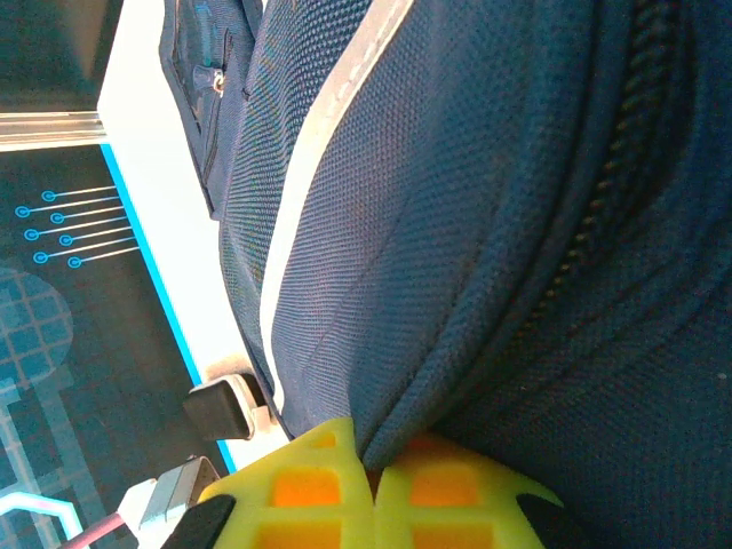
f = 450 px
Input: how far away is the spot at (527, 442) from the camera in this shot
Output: 71 millimetres
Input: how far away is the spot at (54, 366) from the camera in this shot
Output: 641 millimetres
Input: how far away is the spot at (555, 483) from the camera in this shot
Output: 71 millimetres
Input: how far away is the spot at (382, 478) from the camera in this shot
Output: 67 millimetres
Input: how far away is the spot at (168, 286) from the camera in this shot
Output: 672 millimetres
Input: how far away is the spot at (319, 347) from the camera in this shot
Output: 103 millimetres
